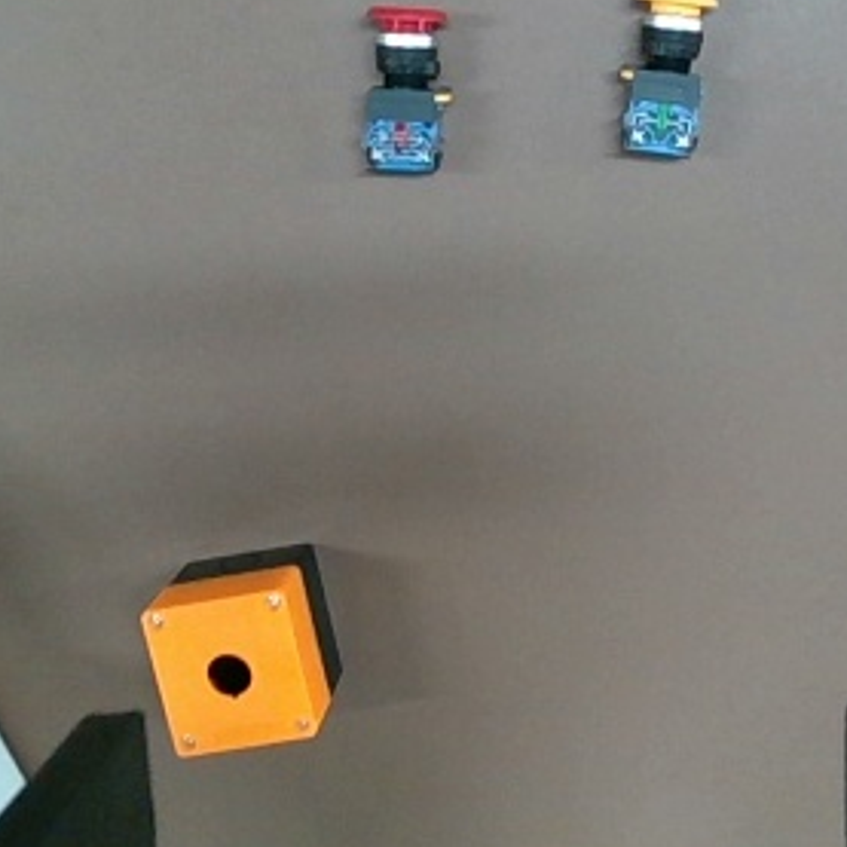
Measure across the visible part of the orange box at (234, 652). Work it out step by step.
Actual size ≈ 8.9 cm
Opposite edges: (154, 669), (334, 633)
Size in the image = sqrt((334 - 154)^2 + (669 - 633)^2) = 184 px
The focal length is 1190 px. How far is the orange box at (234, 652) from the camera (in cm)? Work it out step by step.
Distance = focal length * actual size / size in the image = 1190 * 8.9 / 184 = 57.6 cm
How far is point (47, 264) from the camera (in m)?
0.602
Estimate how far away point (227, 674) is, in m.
0.577
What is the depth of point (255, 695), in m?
0.572
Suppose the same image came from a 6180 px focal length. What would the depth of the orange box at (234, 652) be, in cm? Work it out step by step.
Distance = focal length * actual size / size in the image = 6180 * 8.9 / 184 = 298.9 cm
